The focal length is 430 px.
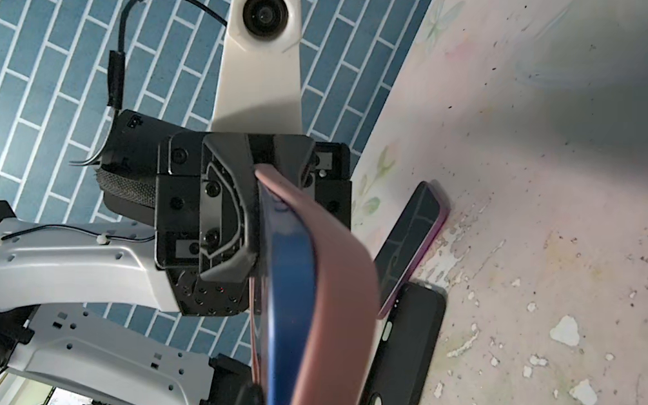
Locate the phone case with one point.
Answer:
[339, 286]

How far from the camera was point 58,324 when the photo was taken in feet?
1.344

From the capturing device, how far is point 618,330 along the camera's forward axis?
0.898ft

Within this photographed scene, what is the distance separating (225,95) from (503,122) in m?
0.319

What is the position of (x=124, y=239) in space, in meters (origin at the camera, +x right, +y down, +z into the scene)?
(-0.150, 0.026, 0.321)

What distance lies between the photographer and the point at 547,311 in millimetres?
319

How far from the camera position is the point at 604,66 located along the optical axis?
342 millimetres

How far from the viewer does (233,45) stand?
0.616 feet

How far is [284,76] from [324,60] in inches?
22.78

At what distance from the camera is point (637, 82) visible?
12.33 inches

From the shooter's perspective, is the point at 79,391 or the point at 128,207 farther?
the point at 79,391

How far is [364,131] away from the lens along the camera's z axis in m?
0.797

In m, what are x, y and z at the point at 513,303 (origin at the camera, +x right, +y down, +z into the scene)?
(0.140, 0.068, 0.348)

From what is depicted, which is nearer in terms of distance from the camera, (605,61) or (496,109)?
(605,61)

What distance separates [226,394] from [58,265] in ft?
0.800

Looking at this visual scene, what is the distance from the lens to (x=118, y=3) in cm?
65.0

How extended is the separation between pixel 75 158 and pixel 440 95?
23.15 inches

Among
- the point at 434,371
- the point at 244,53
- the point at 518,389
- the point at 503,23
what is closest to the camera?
the point at 244,53
